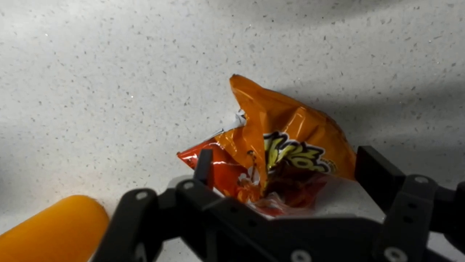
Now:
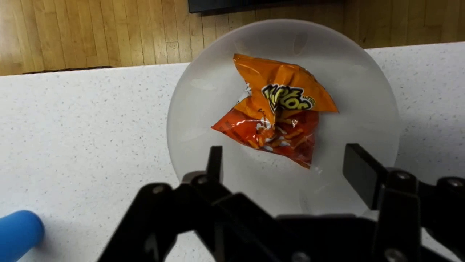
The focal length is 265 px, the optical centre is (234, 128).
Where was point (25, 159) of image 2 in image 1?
out of view
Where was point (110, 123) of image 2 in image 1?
out of view
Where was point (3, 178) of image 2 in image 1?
out of view
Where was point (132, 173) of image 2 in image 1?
[51, 12]
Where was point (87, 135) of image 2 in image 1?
out of view
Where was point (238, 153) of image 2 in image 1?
out of view
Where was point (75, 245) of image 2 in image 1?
[11, 160]
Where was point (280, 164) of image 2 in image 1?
out of view
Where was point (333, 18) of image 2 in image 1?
out of view
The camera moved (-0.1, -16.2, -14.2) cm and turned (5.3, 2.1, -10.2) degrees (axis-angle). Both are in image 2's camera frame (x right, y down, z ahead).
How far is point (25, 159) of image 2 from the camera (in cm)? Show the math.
Same point in image 1: out of view, so can't triangulate
Estimated depth ≈ 38.6 cm
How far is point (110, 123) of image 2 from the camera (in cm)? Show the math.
Same point in image 1: out of view, so can't triangulate
Estimated depth ≈ 35.2 cm
